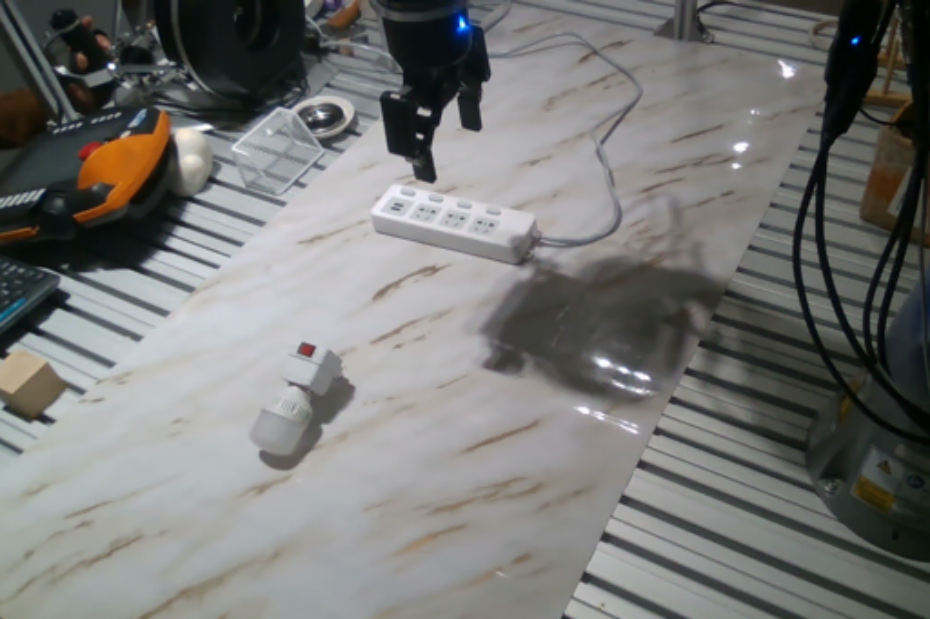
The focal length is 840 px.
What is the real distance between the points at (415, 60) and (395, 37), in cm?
2.5
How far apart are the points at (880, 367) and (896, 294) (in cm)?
6.4
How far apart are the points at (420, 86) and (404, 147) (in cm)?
5.7
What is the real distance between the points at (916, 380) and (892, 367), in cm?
2.2
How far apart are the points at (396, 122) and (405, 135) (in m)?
0.013
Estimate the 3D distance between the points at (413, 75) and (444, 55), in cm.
3.4
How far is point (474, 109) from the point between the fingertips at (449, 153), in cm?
5.1
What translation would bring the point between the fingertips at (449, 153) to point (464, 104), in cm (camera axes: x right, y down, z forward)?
1.4, -5.1, 0.4
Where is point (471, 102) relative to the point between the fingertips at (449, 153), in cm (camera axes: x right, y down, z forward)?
2.2, -5.1, -0.2
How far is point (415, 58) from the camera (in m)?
0.727
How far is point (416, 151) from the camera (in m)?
0.768
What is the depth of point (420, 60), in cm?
72.7
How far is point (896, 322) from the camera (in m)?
0.696
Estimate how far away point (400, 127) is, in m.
0.745
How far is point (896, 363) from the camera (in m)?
0.685
